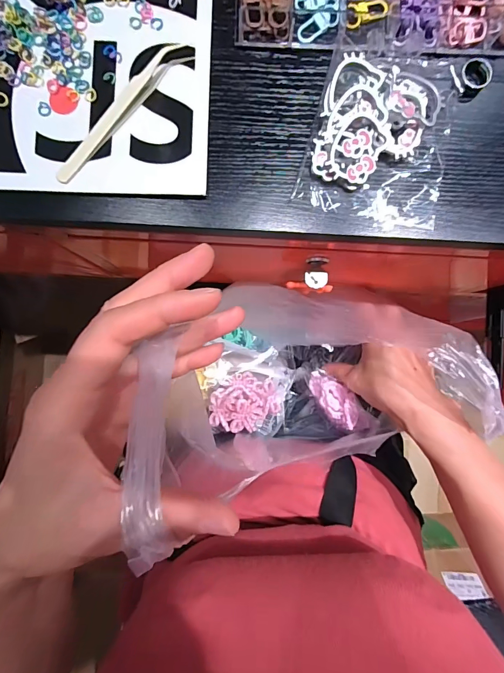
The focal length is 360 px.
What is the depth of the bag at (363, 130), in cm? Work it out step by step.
Opposite edges: (393, 57), (363, 232)
True span parallel to the image plane ≈ 11.7 cm
Apparent span = √((393 − 363)² + (232 − 57)²) = 178 px
Distance from the camera = focal length × true span / apparent span = 360 × 11.7 / 178 = 23.7 cm
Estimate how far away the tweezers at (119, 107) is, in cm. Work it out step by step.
Opposite edges: (55, 177), (190, 46)
True span parallel to the image plane ≈ 12.4 cm
Apparent span = √((190 − 55)² + (177 − 46)²) = 188 px
Distance from the camera = focal length × true span / apparent span = 360 × 12.4 / 188 = 23.7 cm
